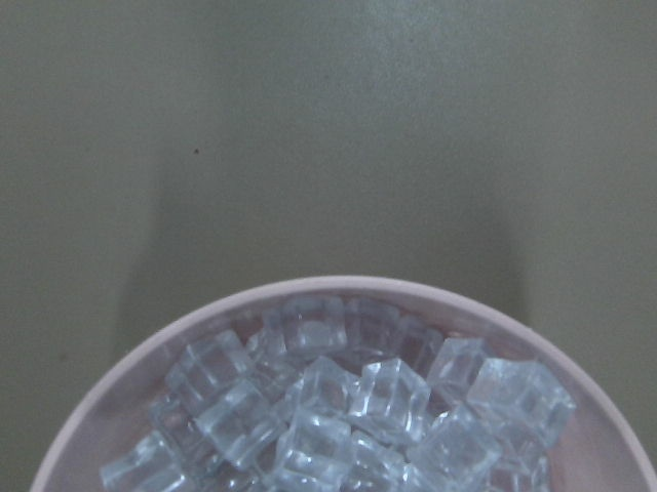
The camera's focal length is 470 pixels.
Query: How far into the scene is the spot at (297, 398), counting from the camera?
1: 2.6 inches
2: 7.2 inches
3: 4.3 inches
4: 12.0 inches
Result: 2
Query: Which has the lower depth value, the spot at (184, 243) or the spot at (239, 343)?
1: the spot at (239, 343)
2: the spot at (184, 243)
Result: 1
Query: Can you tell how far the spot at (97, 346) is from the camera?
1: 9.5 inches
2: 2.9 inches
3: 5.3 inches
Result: 1
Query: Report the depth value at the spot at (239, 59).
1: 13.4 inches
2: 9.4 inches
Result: 2
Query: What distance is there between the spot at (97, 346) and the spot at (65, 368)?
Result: 0.8 inches
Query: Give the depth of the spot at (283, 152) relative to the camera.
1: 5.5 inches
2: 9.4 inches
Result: 2
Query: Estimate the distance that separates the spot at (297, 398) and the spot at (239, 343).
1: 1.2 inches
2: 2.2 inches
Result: 1
